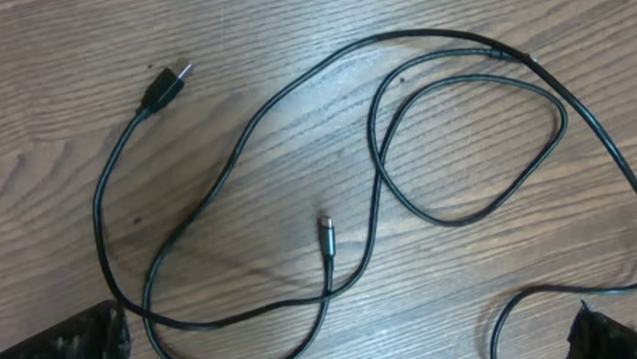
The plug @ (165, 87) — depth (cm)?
30.5 cm.
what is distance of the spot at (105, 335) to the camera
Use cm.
9.1 cm.
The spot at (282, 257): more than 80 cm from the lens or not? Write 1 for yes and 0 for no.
0
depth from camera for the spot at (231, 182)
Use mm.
327 mm.
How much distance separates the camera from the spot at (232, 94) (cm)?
32.0 cm.
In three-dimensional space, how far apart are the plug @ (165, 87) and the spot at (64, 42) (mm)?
72 mm.
